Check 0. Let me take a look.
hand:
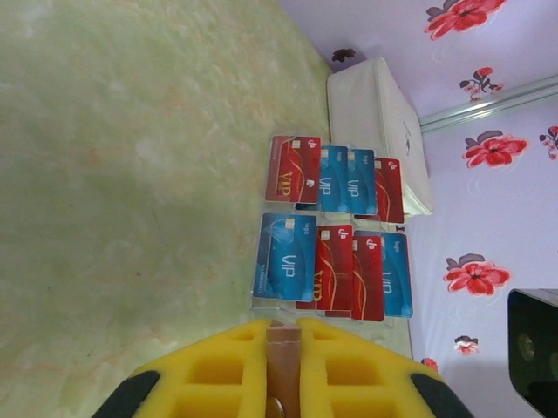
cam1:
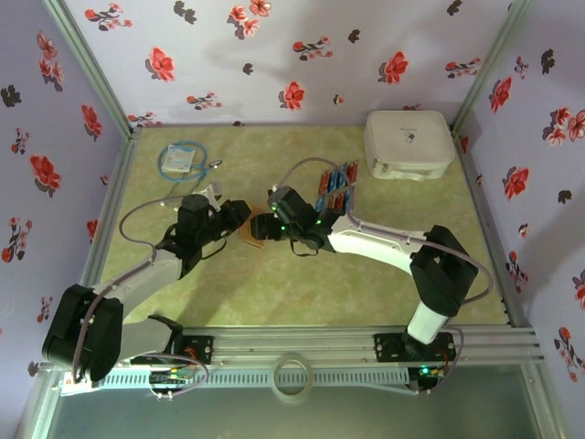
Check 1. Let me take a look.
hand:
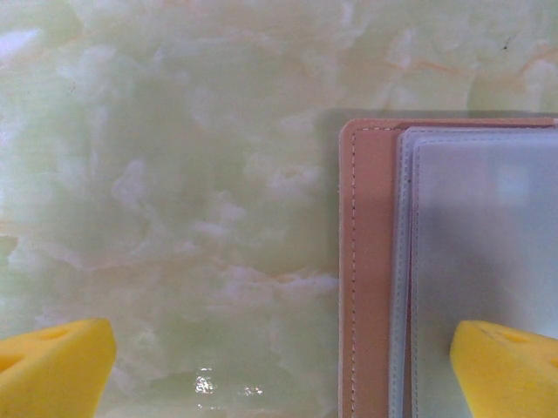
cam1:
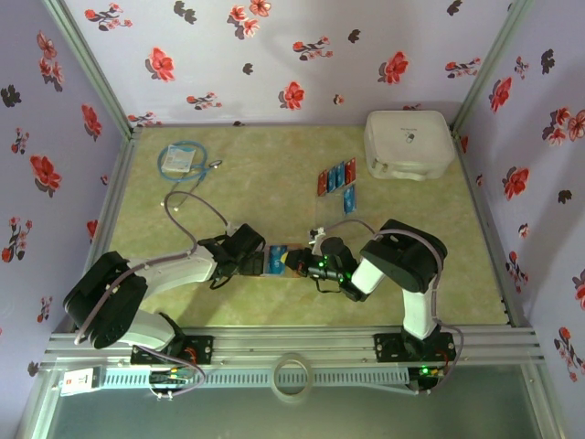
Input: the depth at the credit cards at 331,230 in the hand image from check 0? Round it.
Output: 35cm
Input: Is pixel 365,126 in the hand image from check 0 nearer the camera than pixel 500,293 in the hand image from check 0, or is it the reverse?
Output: pixel 365,126 in the hand image from check 0
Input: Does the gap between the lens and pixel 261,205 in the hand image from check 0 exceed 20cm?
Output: yes
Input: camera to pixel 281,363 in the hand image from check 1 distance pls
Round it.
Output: 10cm
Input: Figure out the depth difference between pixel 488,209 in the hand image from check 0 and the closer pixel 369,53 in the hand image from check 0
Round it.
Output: 11cm
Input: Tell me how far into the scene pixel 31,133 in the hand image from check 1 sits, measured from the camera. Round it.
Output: 11cm
